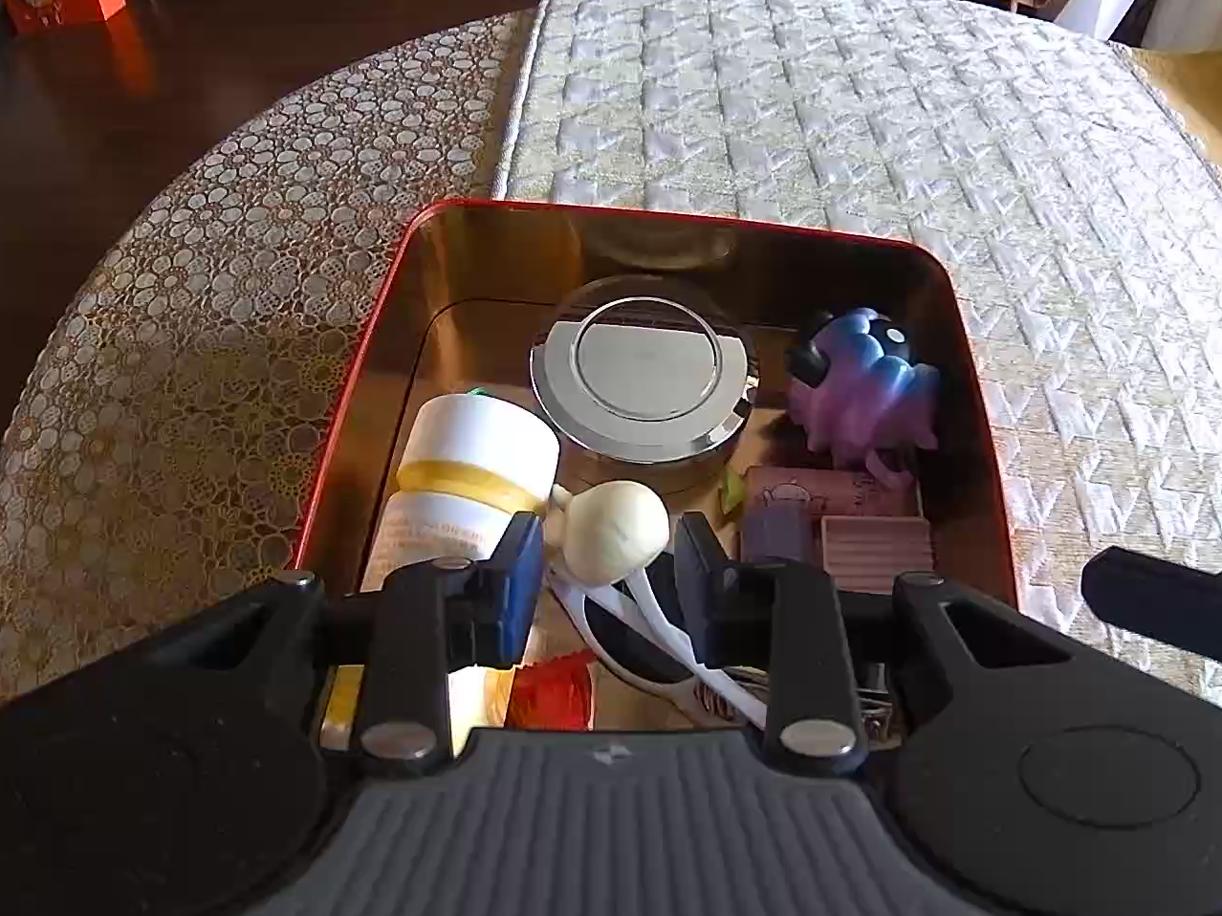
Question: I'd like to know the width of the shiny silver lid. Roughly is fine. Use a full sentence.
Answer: The width of the shiny silver lid is 7 cm.

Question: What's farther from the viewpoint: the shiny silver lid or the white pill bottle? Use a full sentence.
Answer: Between the shiny silver lid and the white pill bottle, the one lying at greater depth is the shiny silver lid.

